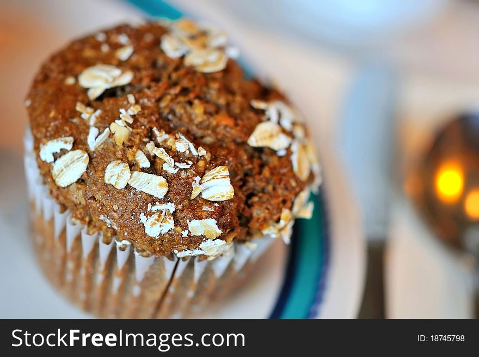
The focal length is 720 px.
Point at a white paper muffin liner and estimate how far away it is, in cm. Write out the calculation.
Pixel: (126, 264)
Edges: (32, 234), (224, 295)
Size in pixels = √((224 - 32)² + (295 - 234)²) = 201 px
Actual size ≈ 5.0 cm
Distance = focal length × actual size / size in pixels = 720 × 5.0 / 201 = 17.9 cm
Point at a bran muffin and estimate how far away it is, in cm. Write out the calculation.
Pixel: (160, 170)
Edges: (140, 316), (182, 19)
Size in pixels = √((182 - 140)² + (316 - 19)²) = 300 px
Actual size ≈ 7.1 cm
Distance = focal length × actual size / size in pixels = 720 × 7.1 / 300 = 17.0 cm
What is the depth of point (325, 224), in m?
0.21
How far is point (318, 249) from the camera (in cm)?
20.8
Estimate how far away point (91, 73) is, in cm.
17.1
